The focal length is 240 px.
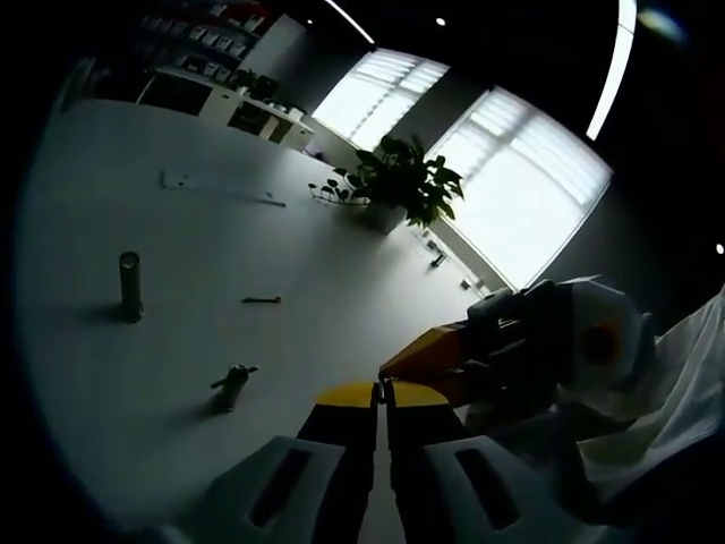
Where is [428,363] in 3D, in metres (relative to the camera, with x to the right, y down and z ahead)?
(0.029, 0.048, 0.125)

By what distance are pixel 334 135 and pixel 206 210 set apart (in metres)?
3.59

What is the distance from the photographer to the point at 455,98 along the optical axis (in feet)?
7.13

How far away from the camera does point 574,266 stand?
5.627 ft

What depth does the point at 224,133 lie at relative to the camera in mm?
601

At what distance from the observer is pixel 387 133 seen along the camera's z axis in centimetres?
268.2

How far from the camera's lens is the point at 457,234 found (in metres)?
2.32

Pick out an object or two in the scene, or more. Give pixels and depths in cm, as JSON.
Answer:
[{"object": "cotter pin", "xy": [262, 300], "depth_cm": 26.7}]

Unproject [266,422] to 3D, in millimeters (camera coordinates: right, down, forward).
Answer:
(-98, 128, 164)

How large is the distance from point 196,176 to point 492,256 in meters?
2.37

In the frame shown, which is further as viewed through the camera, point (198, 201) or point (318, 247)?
point (318, 247)

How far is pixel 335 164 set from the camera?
3178 mm

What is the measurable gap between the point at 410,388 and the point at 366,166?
0.82m

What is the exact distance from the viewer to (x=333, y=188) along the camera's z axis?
0.68 meters

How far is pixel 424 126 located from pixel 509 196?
130.8 centimetres

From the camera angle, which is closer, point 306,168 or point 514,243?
point 306,168

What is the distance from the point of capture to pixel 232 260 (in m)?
0.28

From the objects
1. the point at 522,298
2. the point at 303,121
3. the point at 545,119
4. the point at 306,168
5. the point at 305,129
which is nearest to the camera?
the point at 522,298
